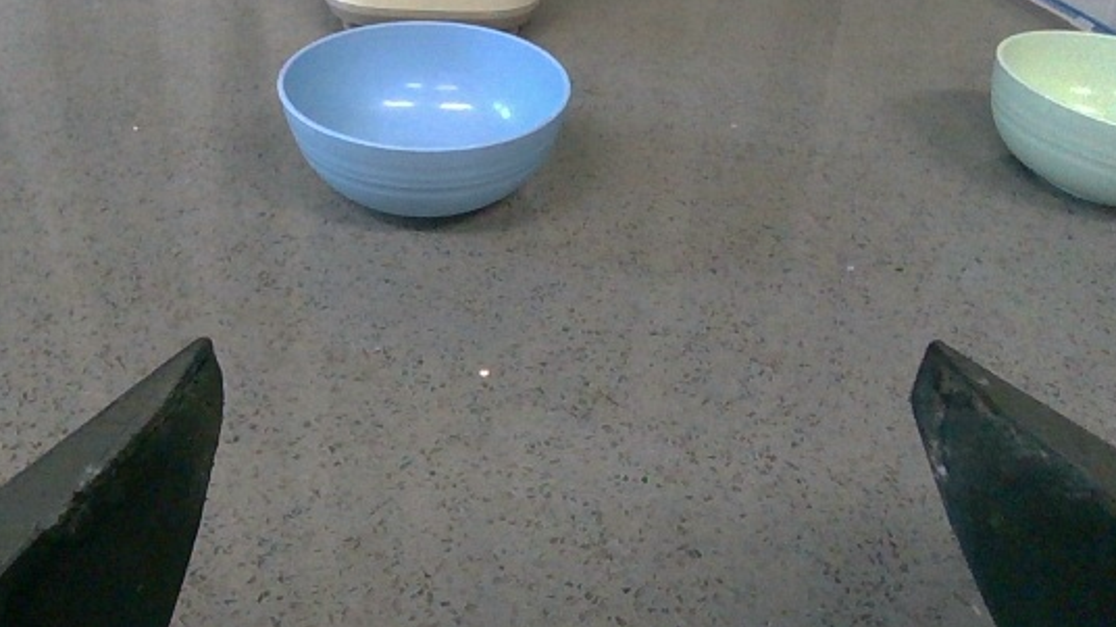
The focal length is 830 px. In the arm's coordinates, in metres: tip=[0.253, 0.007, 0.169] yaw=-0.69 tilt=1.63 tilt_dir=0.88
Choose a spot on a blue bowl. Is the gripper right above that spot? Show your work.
Blue bowl: at (425, 119)
Spot straight below the gripper: below the picture
Offset right in the picture ≈ -0.035 m
Offset up in the picture ≈ 0.327 m
Picture right, in the arm's axes = (cos(yaw), sin(yaw)) = (cos(-0.69), sin(-0.69)) = (0.771, -0.637)
Picture up, in the arm's axes = (-sin(yaw), cos(yaw)) = (0.637, 0.771)
Move = offset right · picture right + offset up · picture up = -0.035 · (0.771, -0.637) + 0.327 · (0.637, 0.771) = (0.181, 0.274) m
New position = tip + move = (0.253, 0.007) + (0.181, 0.274) = (0.434, 0.281) m
Length of the move = √(0.181² + 0.274²) = 0.328 m
Lined up (within 0.02 m)? 0.328 ≥ 0.02, so no
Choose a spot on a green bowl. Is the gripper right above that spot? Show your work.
Green bowl: at (1062, 109)
Spot straight below the gripper: below the picture
Offset right in the picture ≈ 0.269 m
Offset up in the picture ≈ 0.285 m
Picture right, in the arm's axes = (cos(yaw), sin(yaw)) = (cos(-0.69), sin(-0.69)) = (0.771, -0.637)
Picture up, in the arm's axes = (-sin(yaw), cos(yaw)) = (0.637, 0.771)
Move = offset right · picture right + offset up · picture up = 0.269 · (0.771, -0.637) + 0.285 · (0.637, 0.771) = (0.389, 0.048) m
New position = tip + move = (0.253, 0.007) + (0.389, 0.048) = (0.642, 0.055) m
Length of the move = √(0.389² + 0.048²) = 0.392 m
Lined up (within 0.02 m)? 0.392 ≥ 0.02, so no
